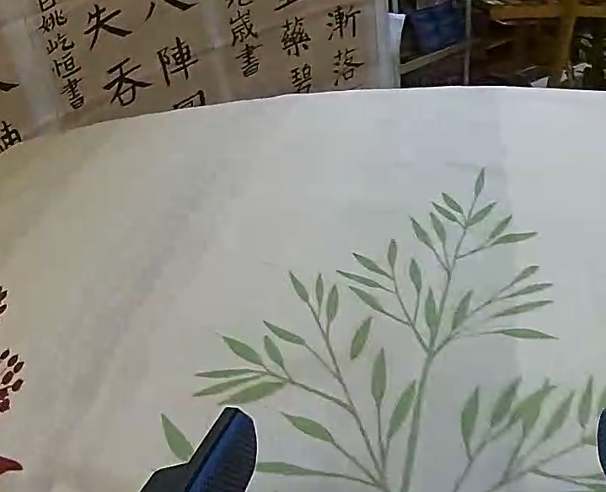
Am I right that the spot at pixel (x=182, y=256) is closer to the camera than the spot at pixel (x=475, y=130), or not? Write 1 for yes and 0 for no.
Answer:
1
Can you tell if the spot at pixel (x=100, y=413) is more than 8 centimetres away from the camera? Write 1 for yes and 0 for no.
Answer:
1
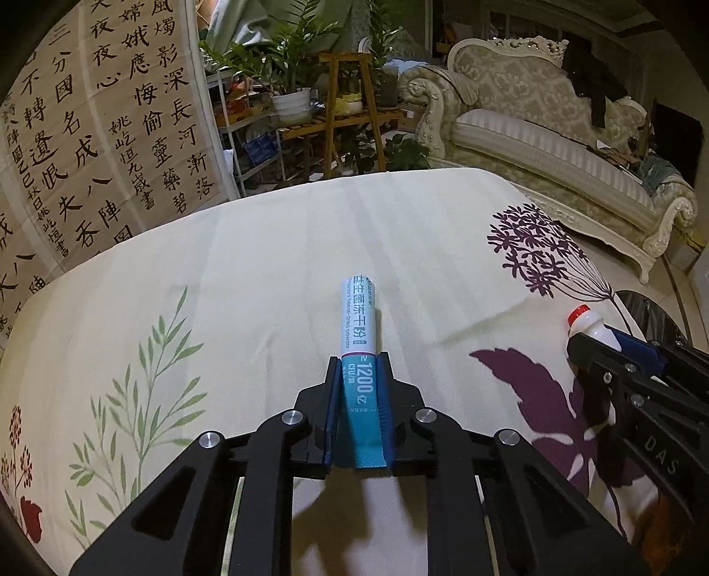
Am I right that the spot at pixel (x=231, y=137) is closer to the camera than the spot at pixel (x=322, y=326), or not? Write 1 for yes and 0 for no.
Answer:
0
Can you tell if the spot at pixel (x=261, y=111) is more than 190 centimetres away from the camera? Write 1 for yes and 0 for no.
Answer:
0
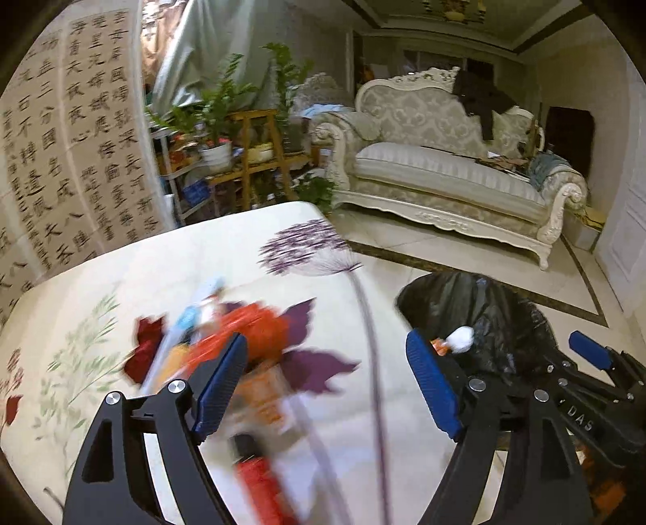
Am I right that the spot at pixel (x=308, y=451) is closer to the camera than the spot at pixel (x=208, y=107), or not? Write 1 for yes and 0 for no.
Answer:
1
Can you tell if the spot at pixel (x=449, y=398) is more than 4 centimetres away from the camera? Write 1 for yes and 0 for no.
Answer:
1
